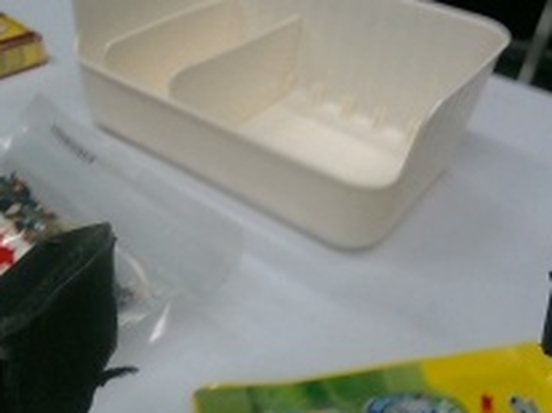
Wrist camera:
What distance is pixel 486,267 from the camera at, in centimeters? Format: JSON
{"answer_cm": 31.0}
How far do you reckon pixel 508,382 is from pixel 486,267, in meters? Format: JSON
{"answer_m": 0.088}
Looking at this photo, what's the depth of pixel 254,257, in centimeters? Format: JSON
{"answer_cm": 30.3}
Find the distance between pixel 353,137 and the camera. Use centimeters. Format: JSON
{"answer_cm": 39.8}
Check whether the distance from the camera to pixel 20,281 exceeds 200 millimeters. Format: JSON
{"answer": false}
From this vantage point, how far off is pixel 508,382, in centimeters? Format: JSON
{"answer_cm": 23.3}
